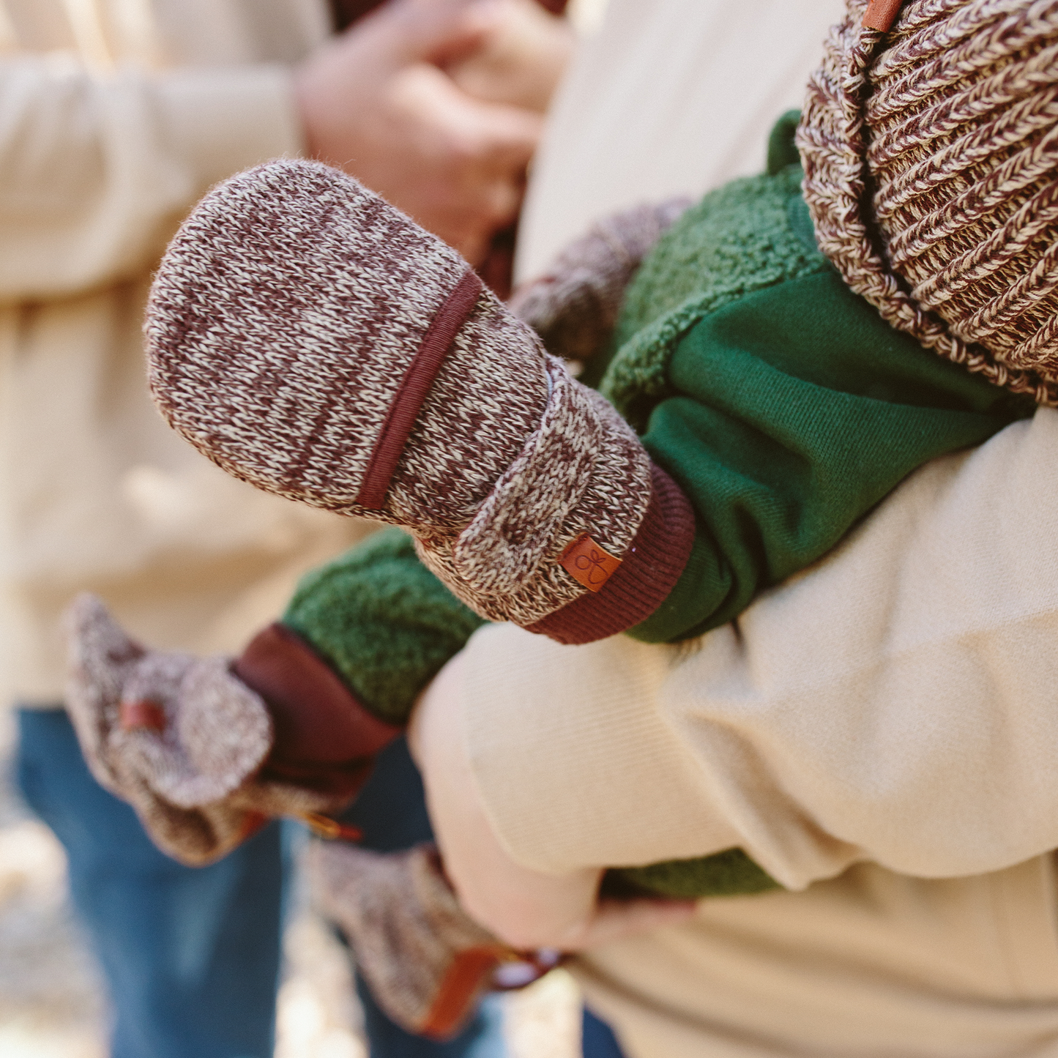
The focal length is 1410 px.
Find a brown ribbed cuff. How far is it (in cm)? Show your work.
Position in the image: (634, 572)
Edge pixels: (570, 643), (689, 501)
Span in the image = √((689 − 570)² + (643 − 501)²) = 185 px
Physical span ≈ 4.5 cm
Distance = focal length × physical span / span in the image = 1410 × 4.5 / 185 = 34.3 cm
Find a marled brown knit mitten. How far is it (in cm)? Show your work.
Position in the image: (405, 402)
Edge pixels: (181, 233), (668, 592)
Span in the image = √((668 − 181)² + (592 − 233)²) = 605 px
Physical span ≈ 13.5 cm
Distance = focal length × physical span / span in the image = 1410 × 13.5 / 605 = 31.5 cm
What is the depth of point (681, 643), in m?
0.374
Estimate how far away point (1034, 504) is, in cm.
33.8
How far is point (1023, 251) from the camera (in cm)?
31.3
